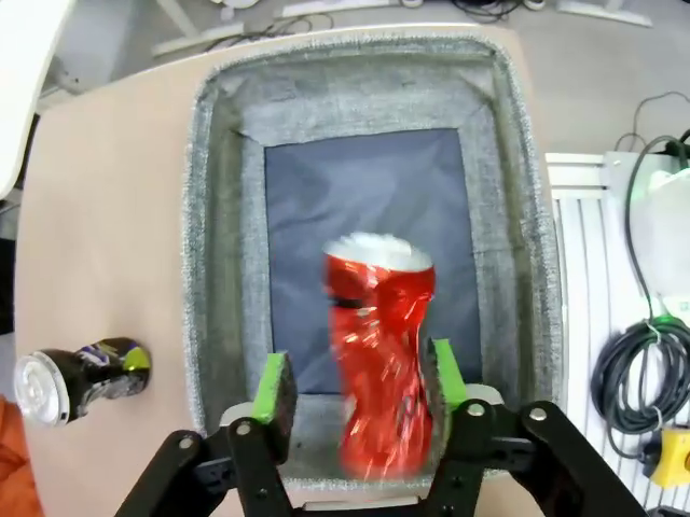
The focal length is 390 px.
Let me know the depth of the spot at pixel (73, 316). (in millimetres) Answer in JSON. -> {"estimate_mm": 342}
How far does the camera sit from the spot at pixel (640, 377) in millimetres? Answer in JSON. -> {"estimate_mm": 363}
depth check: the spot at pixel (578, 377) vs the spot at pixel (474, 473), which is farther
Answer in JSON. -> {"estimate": "spot at pixel (578, 377)"}
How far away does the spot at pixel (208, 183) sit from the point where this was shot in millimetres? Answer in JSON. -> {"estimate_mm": 253}
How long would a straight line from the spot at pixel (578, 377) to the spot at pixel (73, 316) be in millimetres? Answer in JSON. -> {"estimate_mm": 571}
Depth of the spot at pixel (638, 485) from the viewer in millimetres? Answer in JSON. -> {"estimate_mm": 357}
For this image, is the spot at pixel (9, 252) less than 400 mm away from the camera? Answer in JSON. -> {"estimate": false}
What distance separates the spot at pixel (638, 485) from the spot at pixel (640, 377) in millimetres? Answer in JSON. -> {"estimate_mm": 166}
